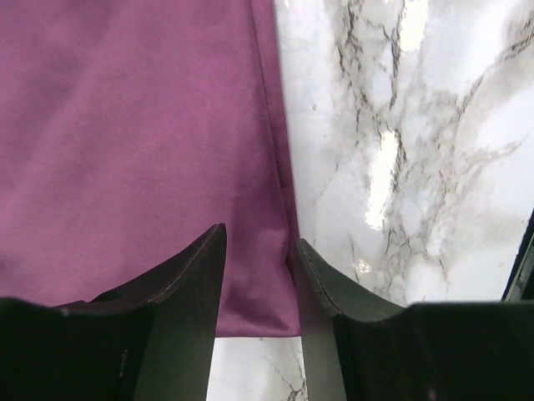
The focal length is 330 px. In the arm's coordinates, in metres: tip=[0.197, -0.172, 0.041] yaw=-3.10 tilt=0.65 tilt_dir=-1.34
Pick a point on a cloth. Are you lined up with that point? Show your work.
Cloth: at (143, 138)
Spot straight below the gripper: (263, 229)
Gap right in the picture ≈ -0.059 m
Gap up in the picture ≈ 0.047 m
Picture right, in the arm's axes = (cos(yaw), sin(yaw)) = (cos(-3.10), sin(-3.10)) = (-0.999, -0.042)
Picture up, in the arm's axes = (-sin(yaw), cos(yaw)) = (0.042, -0.999)
Move = gap right × picture right + gap up × picture up = -0.059 × (-0.999, -0.042) + 0.047 × (0.042, -0.999) = (0.061, -0.044) m
New position = tip + move = (0.197, -0.172) + (0.061, -0.044) = (0.258, -0.216) m
Distance to move = √(0.061² + (-0.044)²) = 0.075 m
Lined up (within 0.02 m)? 0.075 ≥ 0.02, so no
